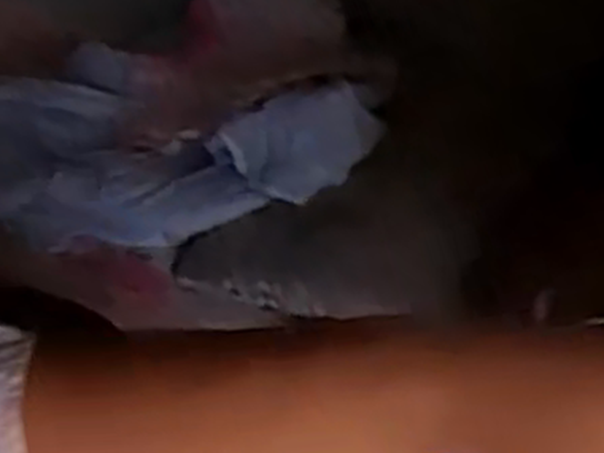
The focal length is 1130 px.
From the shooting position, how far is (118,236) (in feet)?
4.080

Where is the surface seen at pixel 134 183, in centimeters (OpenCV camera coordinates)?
(-17.9, -4.6, 121.1)

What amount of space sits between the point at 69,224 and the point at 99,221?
35 millimetres

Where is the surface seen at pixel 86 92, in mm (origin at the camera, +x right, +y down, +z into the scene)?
(-256, -159, 1346)

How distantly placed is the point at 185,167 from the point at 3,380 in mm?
867

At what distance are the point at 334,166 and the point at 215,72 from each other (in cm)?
25.3

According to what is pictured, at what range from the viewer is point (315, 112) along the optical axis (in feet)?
3.634

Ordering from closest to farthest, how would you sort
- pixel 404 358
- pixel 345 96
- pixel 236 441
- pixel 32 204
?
pixel 404 358, pixel 236 441, pixel 345 96, pixel 32 204

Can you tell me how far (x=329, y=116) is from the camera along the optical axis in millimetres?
1105

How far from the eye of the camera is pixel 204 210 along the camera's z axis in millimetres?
1194

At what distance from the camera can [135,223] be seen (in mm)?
1230

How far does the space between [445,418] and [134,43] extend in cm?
110.8

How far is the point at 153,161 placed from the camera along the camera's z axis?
4.102 ft

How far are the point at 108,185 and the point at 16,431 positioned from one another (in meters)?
0.856

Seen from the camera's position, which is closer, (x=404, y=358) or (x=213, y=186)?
(x=404, y=358)

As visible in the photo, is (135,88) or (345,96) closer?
(345,96)

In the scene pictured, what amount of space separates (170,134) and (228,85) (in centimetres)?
8.2

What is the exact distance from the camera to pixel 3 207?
1.248 metres

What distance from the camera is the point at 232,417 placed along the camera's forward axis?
336 mm

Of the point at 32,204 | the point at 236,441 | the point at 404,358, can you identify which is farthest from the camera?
the point at 32,204

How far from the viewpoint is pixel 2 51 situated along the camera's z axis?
142.0 centimetres

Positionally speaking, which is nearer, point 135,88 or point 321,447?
point 321,447

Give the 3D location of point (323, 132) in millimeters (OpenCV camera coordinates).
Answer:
(21, -90, 1099)
